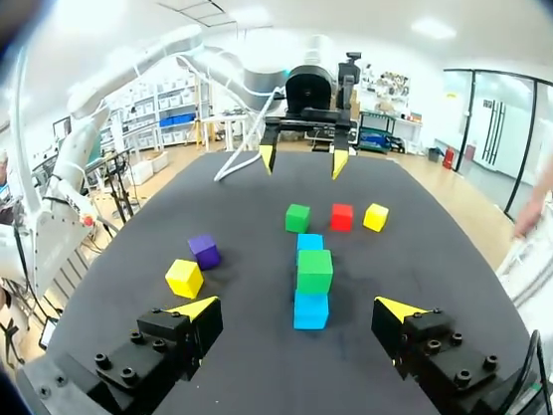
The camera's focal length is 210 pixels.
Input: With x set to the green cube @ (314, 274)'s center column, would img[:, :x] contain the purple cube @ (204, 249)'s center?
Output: yes
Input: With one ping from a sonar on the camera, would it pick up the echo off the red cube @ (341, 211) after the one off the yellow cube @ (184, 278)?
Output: yes
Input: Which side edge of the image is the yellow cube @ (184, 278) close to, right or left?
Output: left
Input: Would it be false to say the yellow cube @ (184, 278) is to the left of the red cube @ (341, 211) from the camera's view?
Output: no
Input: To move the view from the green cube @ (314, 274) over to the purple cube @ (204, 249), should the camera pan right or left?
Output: left
